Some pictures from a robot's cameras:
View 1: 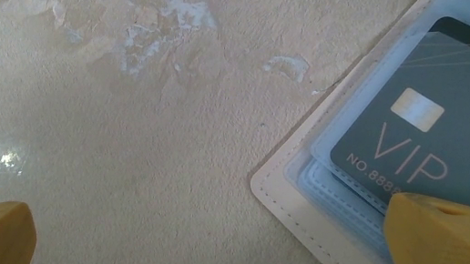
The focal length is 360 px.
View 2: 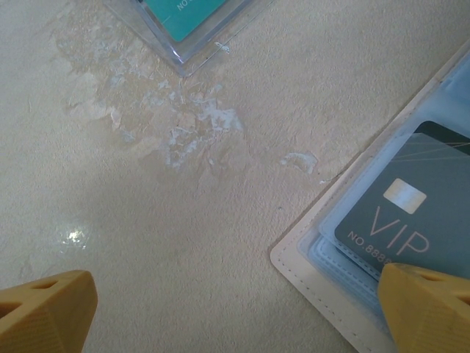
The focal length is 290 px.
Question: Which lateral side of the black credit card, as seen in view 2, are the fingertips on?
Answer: left

